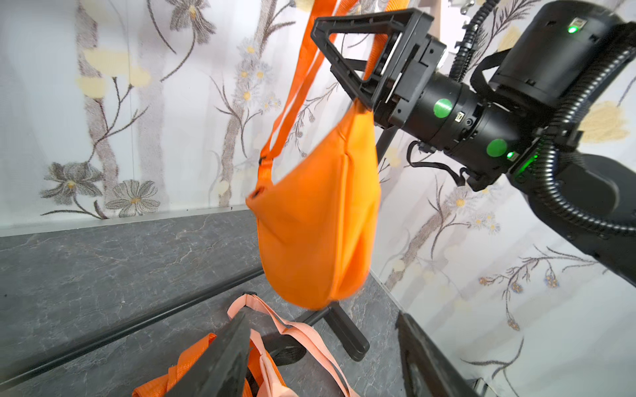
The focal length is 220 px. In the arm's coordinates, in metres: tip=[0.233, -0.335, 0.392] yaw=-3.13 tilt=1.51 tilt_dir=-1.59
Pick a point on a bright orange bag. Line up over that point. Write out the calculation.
Bright orange bag: pixel (330, 195)
Spot straight below the gripper: below the image
Error right in the image ≈ 0.001 m
Error up in the image ≈ 0.085 m
Image right, in the arm's axes = (cos(yaw), sin(yaw)) = (cos(-3.13), sin(-3.13)) = (-1.000, -0.012)
Image up, in the arm's axes = (-sin(yaw), cos(yaw)) = (0.012, -1.000)
Move = error right × image right + error up × image up = 0.001 × (-1.000, -0.012) + 0.085 × (0.012, -1.000) = (0.000, -0.085) m
New position = tip + move = (0.233, -0.335) + (0.000, -0.085) = (0.233, -0.420) m
Length of the move = √(0.000² + (-0.085)²) = 0.085 m
Lined up before the move (within 0.02 m)? 0.085 ≥ 0.02, so no
